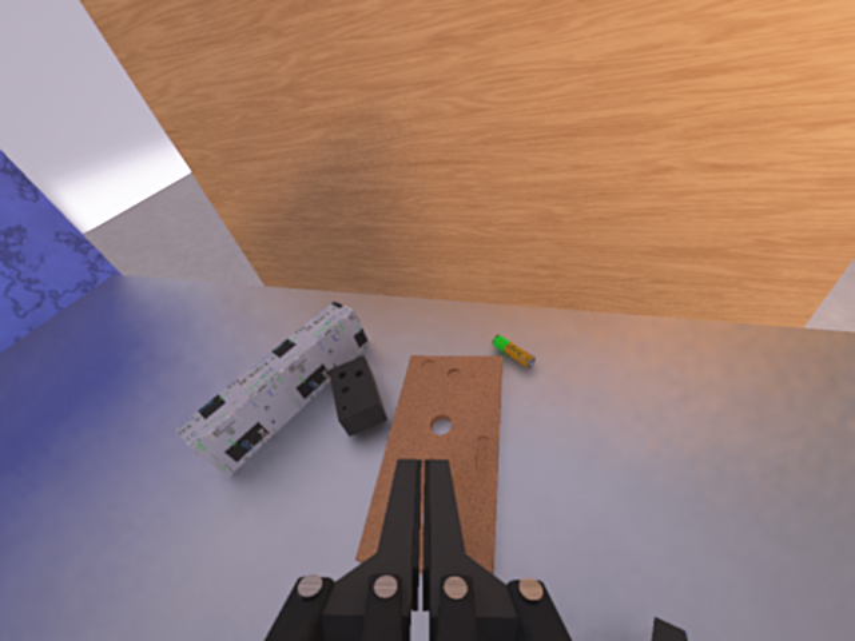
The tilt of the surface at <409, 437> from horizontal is 0 deg.
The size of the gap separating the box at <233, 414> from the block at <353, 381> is 1.4 centimetres.
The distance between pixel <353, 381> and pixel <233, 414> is 11.4 centimetres.
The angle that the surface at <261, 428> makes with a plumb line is 0 deg.
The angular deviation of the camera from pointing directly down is 48 deg.
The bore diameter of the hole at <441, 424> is 2.1 centimetres.
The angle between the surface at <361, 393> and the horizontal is 0 deg.
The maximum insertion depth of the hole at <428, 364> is 0.3 centimetres.
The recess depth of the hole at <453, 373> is 0.5 centimetres.
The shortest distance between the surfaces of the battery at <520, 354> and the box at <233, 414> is 15.3 centimetres.
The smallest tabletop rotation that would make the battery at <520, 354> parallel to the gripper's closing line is 51 deg.
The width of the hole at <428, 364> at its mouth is 1.4 centimetres.
